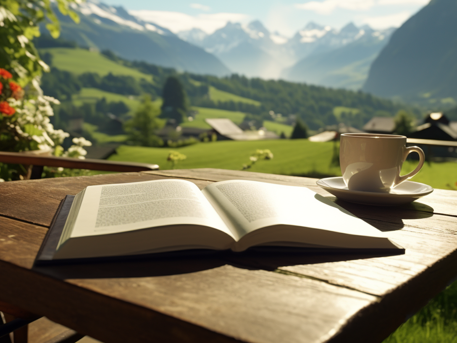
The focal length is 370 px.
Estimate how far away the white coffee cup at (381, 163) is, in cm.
78.1
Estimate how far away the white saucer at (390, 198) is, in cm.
77.2
